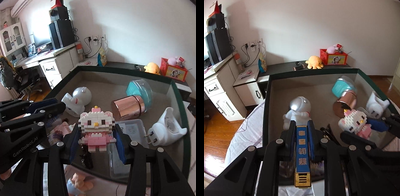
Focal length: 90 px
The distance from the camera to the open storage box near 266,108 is 0.160 m.
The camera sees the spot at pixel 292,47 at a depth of 1.058 m.
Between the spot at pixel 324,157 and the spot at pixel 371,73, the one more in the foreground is the spot at pixel 324,157.
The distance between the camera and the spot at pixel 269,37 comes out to 0.896 m.
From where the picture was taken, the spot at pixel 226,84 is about 0.687 m away.
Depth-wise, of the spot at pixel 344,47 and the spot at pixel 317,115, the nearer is the spot at pixel 317,115.
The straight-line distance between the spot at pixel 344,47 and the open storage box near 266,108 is 1.469 m.
